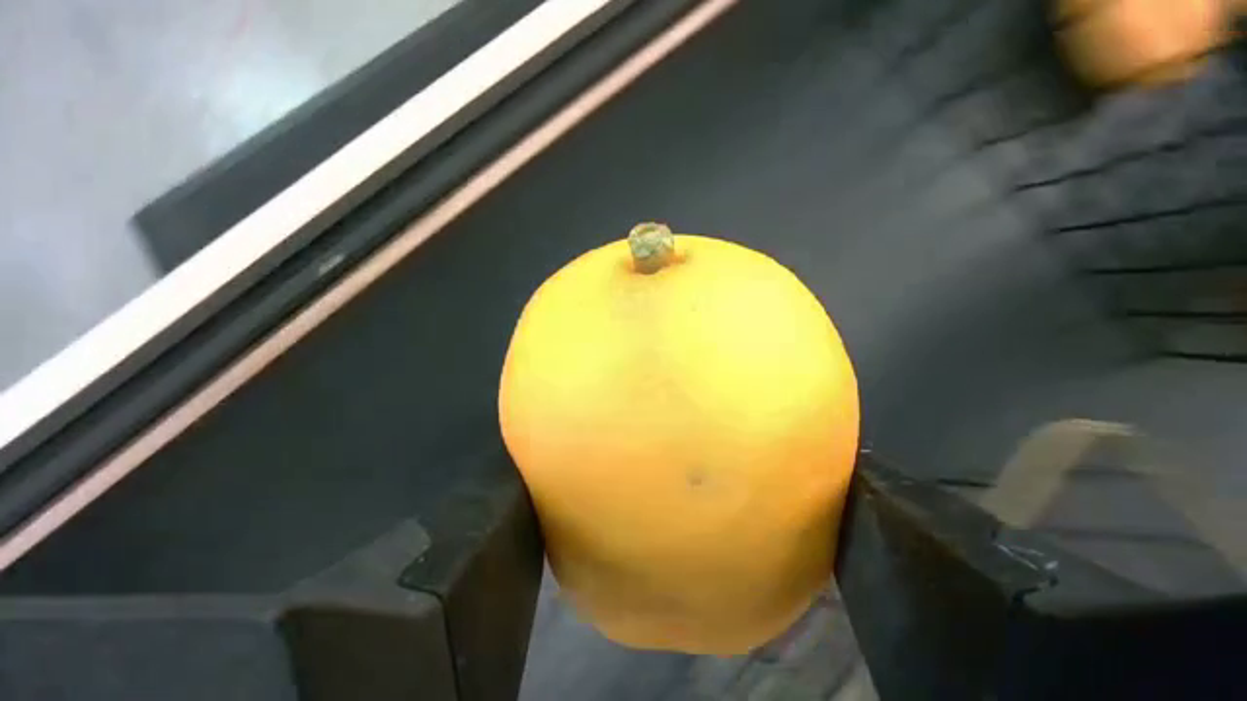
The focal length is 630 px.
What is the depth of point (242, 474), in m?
0.235
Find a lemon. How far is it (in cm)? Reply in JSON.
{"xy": [679, 446], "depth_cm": 7.9}
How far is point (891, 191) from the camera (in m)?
0.294
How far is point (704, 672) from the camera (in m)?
0.260
